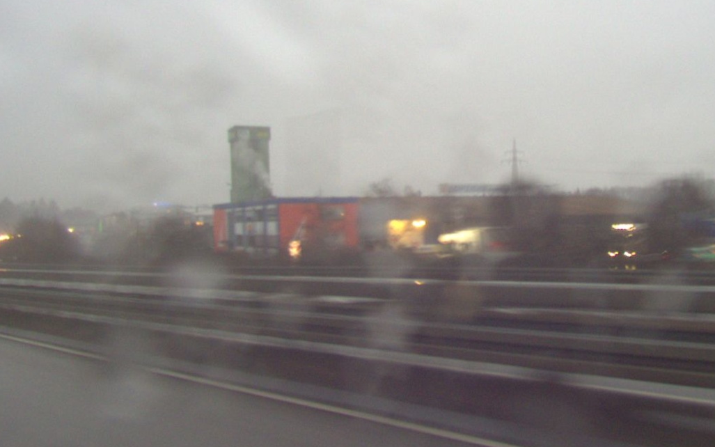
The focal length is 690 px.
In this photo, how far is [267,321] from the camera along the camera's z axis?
9022 mm

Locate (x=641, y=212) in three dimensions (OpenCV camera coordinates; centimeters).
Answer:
(1873, -72, 4405)

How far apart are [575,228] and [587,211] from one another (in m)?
1.14

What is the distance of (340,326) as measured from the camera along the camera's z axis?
789 cm

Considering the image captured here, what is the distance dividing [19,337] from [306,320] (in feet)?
26.0

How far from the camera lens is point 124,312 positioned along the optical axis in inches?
479

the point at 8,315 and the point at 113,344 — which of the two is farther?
the point at 8,315

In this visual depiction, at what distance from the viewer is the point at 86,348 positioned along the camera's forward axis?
11.6 meters

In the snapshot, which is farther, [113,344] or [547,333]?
[113,344]

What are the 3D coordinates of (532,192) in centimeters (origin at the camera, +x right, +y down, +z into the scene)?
(1291, -218, 4986)

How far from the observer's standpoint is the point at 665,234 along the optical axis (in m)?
26.2

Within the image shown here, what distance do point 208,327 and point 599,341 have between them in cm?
602

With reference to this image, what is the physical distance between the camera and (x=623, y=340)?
572cm

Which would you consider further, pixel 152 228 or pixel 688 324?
pixel 152 228

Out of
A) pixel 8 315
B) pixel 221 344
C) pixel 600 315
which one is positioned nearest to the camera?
pixel 600 315

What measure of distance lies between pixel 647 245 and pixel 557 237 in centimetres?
392

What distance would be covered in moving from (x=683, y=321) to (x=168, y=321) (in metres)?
7.93

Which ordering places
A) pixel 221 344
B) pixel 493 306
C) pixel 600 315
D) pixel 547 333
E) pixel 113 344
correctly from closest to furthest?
pixel 600 315, pixel 547 333, pixel 493 306, pixel 221 344, pixel 113 344

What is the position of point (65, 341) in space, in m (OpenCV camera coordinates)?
(-4.95, 1.98, 12.46)

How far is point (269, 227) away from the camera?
80861mm

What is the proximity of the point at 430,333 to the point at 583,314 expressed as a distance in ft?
5.32

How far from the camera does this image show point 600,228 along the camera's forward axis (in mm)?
28422

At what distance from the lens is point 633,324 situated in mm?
5931
